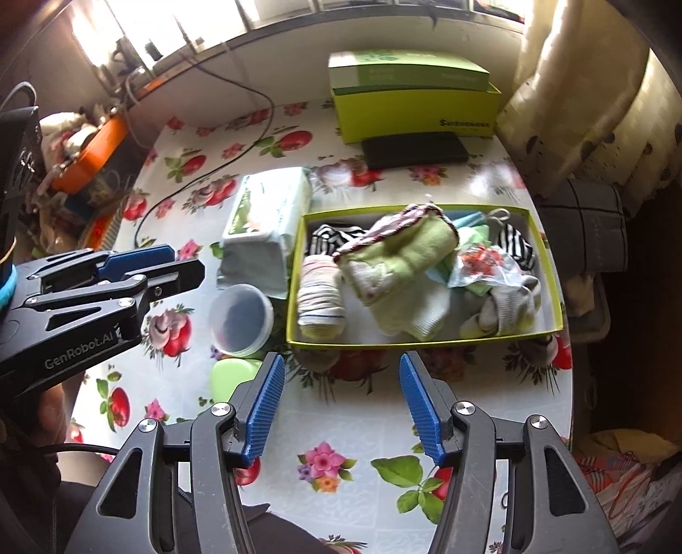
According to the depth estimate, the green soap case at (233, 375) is 21.0 centimetres from the camera.
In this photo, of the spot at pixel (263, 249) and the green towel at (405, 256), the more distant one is the spot at pixel (263, 249).
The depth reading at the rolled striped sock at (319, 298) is 24.1 centimetres.
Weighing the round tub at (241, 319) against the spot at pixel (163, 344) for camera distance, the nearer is the round tub at (241, 319).
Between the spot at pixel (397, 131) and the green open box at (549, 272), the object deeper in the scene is the spot at pixel (397, 131).
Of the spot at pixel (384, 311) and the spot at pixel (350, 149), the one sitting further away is the spot at pixel (350, 149).
